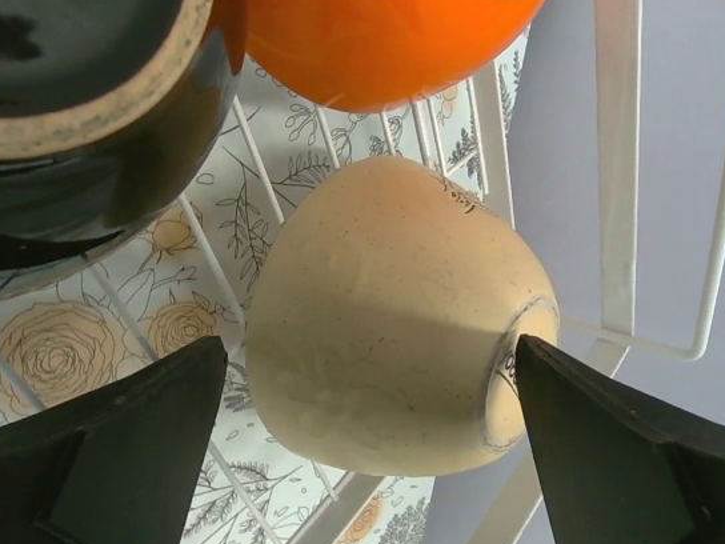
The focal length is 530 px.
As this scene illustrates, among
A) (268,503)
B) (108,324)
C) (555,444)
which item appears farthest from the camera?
(268,503)

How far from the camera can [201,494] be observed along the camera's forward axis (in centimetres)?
21.4

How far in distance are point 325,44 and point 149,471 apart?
3.91 inches

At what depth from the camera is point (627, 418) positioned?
85mm

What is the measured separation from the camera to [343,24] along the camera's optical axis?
0.385ft

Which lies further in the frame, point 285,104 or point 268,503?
point 268,503

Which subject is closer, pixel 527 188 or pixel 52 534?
pixel 52 534

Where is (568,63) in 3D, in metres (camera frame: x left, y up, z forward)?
(-0.138, 0.140, 0.347)

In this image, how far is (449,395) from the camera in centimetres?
11.9

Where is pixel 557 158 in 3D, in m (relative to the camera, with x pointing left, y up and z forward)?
(-0.131, 0.076, 0.348)

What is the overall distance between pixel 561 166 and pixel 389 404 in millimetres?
279

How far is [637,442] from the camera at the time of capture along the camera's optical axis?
78 mm

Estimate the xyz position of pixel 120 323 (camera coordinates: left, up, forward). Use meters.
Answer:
(0.080, -0.017, 0.175)

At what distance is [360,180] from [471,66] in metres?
0.04

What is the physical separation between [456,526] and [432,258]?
0.33 m

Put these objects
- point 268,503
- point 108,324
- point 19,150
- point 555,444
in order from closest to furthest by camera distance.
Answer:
point 19,150 < point 555,444 < point 108,324 < point 268,503

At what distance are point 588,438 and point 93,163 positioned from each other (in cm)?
9.2

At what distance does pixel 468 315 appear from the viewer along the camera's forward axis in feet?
0.39

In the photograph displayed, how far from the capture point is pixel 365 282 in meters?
0.12

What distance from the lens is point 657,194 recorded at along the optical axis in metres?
0.31

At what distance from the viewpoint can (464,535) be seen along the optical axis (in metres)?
0.38

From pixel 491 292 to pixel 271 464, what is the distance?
15.9 cm
